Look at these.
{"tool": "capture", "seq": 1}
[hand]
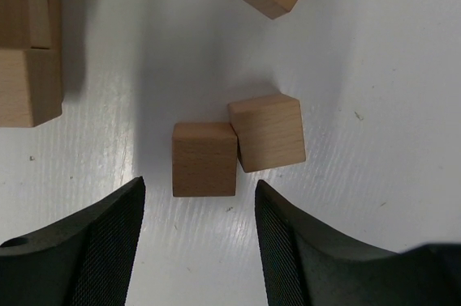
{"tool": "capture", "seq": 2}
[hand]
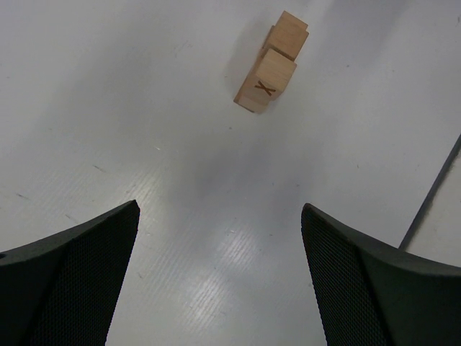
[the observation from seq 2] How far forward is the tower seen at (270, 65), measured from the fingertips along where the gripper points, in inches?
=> 6.1 inches forward.
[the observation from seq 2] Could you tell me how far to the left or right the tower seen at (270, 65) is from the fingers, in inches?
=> Close to 1.6 inches to the right.
